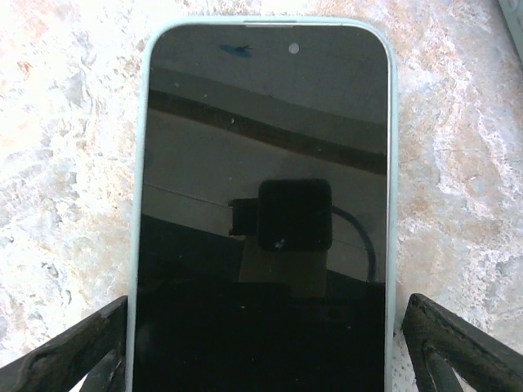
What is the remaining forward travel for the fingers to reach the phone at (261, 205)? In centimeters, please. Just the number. 1.0
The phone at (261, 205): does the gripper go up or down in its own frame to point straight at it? up
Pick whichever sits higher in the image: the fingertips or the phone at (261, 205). the phone at (261, 205)
